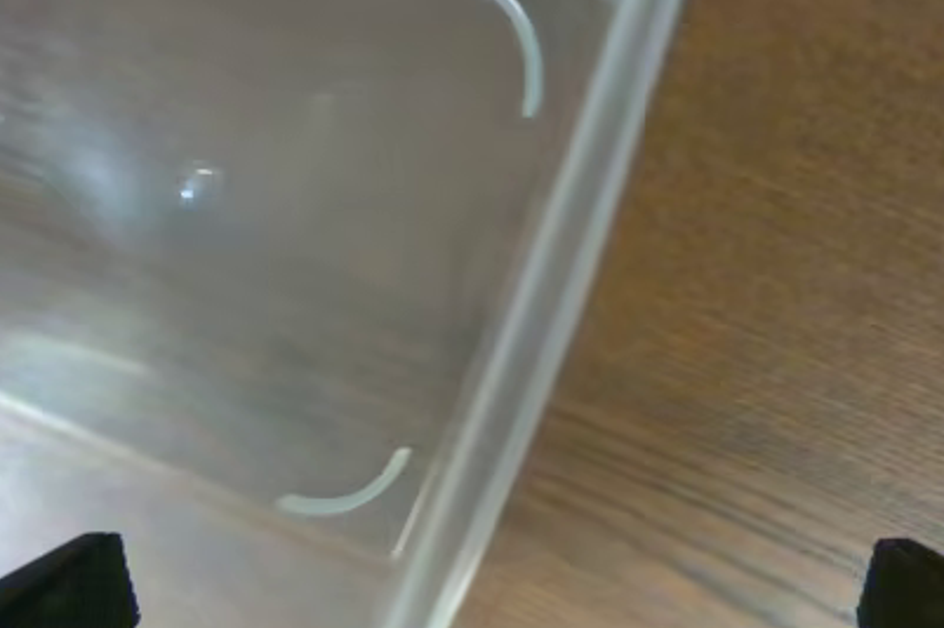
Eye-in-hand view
From the end effector fingertips to the container at [189, 123] it is 15.4 cm.
